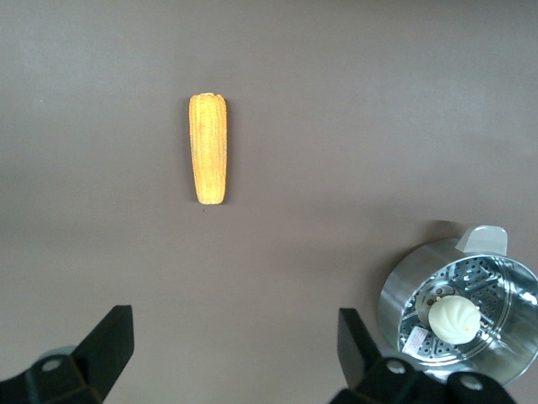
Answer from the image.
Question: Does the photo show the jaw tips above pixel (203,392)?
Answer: Yes.

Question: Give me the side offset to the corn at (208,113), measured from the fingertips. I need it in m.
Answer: 0.057 m to the left, more or less.

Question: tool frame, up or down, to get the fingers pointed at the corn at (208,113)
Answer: It's up.

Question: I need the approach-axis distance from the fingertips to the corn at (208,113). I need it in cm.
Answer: 31.5 cm more.

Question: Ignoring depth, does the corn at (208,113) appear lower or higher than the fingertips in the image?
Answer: The corn at (208,113) is higher in the image.

